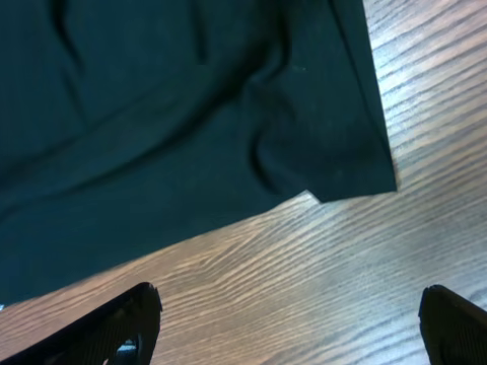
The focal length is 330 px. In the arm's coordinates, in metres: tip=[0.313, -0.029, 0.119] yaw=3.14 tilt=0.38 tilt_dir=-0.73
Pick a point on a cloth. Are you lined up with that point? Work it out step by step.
Cloth: at (166, 112)
Spot straight below the gripper: (346, 200)
Offset right in the picture ≈ -0.138 m
Offset up in the picture ≈ 0.058 m
Picture right, in the arm's axes = (cos(yaw), sin(yaw)) = (cos(3.14), sin(3.14)) = (-1.000, 0.002)
Picture up, in the arm's axes = (-sin(yaw), cos(yaw)) = (-0.002, -1.000)
Move = offset right × picture right + offset up × picture up = -0.138 × (-1.000, 0.002) + 0.058 × (-0.002, -1.000) = (0.138, -0.058) m
Goal = tip + move = (0.313, -0.029) + (0.138, -0.058) = (0.451, -0.087) m
Distance to move = √(0.138² + (-0.058)²) = 0.150 m
Lined up (within 0.02 m)? 0.150 ≥ 0.02, so no
